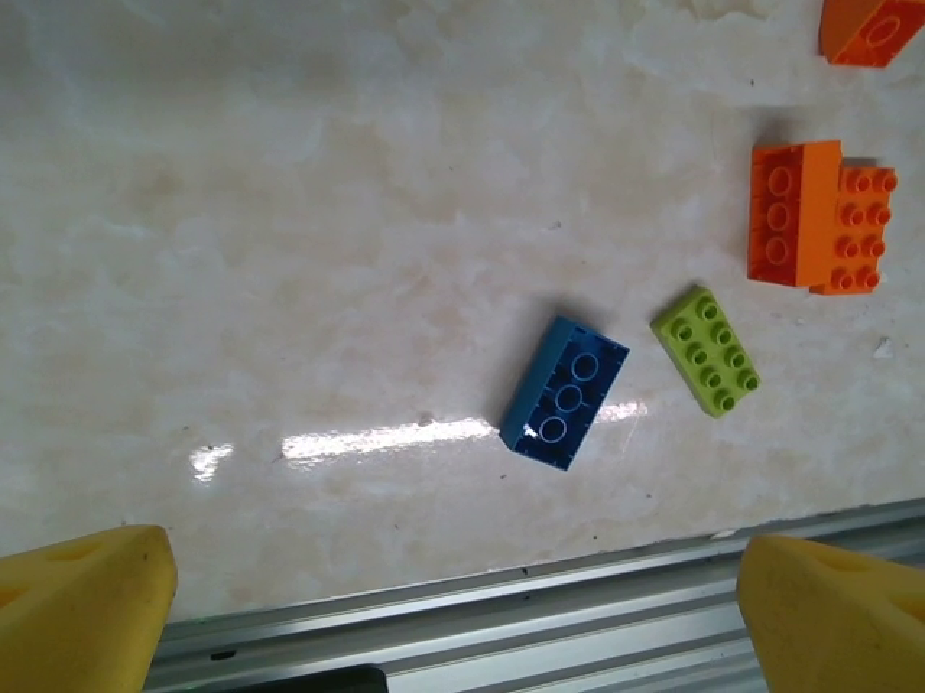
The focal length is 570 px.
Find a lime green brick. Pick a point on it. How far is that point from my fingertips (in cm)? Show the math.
Where the fingertips would meet: pixel (457, 558), depth ≈ 9.4 cm
Lime green brick: pixel (695, 332), depth ≈ 27.6 cm
Forward = object depth - fingertip depth = 27.6 - 9.4 = 18.2 cm
Right of the fingertips ≈ 11.8 cm
Down from the fingertips ≈ -4.3 cm
Distance = √(forward² + right² + down²) = √(18.2² + 11.8² + (-4.3)²) = 22.1 cm
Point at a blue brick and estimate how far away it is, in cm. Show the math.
Location: (575, 364)
Edges: (530, 456), (593, 331)
Apparent size = √((593 - 530)² + (456 - 331)²) = 140 px
Real size ≈ 6.3 cm
Distance = focal length · real size / apparent size = 570 · 6.3 / 140 = 25.6 cm
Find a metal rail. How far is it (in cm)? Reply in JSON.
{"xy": [638, 620], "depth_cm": 33.0}
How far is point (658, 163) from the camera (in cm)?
26.1
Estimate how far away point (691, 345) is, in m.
0.28
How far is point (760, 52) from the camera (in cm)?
25.9
